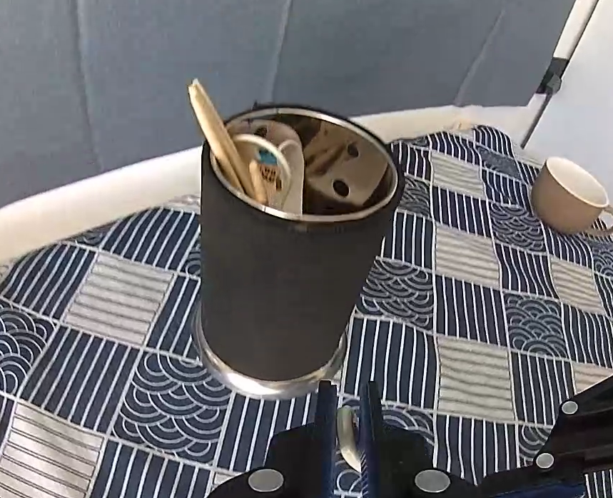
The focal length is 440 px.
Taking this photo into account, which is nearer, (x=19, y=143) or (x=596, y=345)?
(x=19, y=143)

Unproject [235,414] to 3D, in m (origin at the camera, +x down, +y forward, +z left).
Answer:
(0.112, 0.285, 0.050)

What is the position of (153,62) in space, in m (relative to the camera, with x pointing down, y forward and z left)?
(-0.172, 0.361, 0.141)

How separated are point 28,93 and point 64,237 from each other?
13.7 centimetres

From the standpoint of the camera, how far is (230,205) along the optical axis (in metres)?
0.20

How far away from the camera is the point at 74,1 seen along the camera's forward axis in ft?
0.90

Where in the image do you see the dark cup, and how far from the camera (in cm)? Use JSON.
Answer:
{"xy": [285, 250], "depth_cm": 20.0}

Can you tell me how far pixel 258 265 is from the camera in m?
0.21

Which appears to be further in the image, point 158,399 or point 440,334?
point 440,334

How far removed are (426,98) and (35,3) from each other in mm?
533

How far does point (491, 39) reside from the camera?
1.913ft

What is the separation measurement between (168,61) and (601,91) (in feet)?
2.63

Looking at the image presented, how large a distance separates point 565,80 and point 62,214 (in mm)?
928

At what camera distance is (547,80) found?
2.496ft

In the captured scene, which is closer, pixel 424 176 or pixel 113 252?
pixel 113 252

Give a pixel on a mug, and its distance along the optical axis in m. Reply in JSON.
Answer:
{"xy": [571, 197], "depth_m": 0.456}

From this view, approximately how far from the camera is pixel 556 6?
0.59m

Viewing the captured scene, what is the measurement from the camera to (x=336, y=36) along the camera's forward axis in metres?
0.45

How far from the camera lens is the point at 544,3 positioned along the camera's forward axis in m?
0.57
